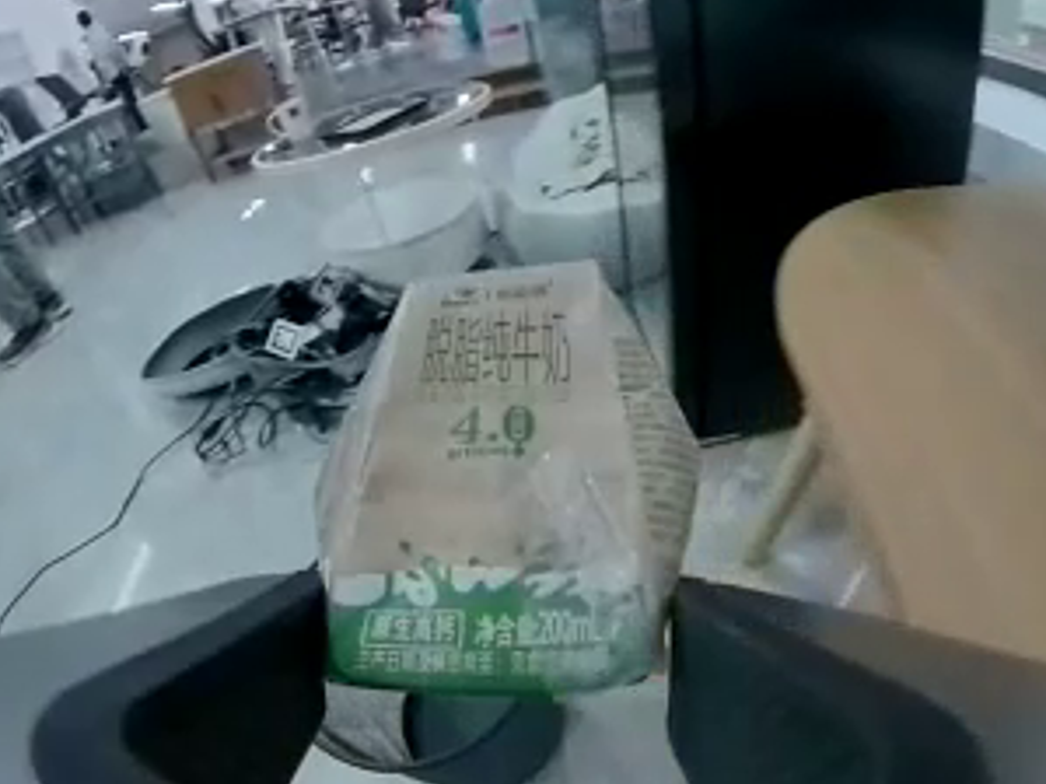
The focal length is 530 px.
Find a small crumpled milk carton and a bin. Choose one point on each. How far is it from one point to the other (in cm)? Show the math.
Small crumpled milk carton: pixel (505, 484), depth ≈ 9.5 cm
Bin: pixel (432, 736), depth ≈ 51.9 cm
Offset across the image ≈ 43.7 cm
Depth offset = 51.9 - 9.5 = 42.4 cm
Total distance = sqrt(offset across the image^2 + depth offset^2) = sqrt(43.7^2 + 42.4^2) = 60.9 cm
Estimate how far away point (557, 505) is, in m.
0.091
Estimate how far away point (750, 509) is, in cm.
68.0
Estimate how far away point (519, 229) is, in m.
1.246
